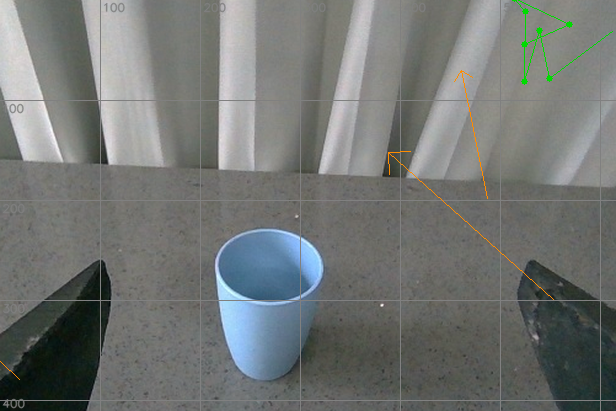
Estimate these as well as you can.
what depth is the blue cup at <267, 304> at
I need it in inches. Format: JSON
{"value_in": 12.5}
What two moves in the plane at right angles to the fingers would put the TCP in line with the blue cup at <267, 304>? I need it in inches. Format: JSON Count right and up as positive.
{"right_in": -0.2, "up_in": -6.4}
